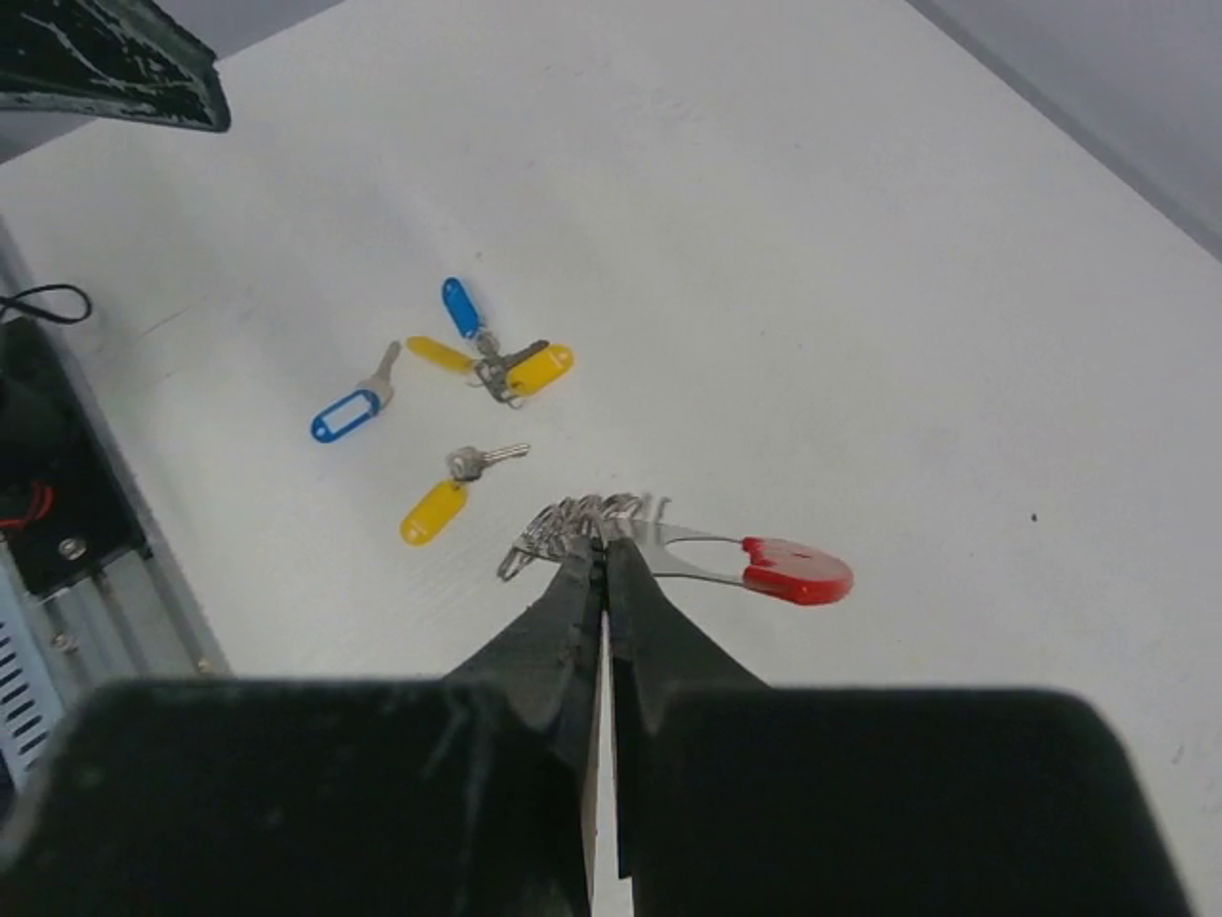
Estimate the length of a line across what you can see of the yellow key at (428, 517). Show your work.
Physical span ≈ 4.9 cm
Endpoints: (405, 541), (461, 484)
Span in the image = sqrt((461 - 405)^2 + (541 - 484)^2) = 80 px
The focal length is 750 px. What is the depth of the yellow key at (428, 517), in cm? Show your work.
Depth = focal length * physical span / span in the image = 750 * 4.9 / 80 = 45.9 cm
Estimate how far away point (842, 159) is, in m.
0.561
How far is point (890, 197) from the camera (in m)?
0.547
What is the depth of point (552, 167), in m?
0.560
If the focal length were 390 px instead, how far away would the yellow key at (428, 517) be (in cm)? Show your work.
Depth = focal length * physical span / span in the image = 390 * 4.9 / 80 = 23.9 cm
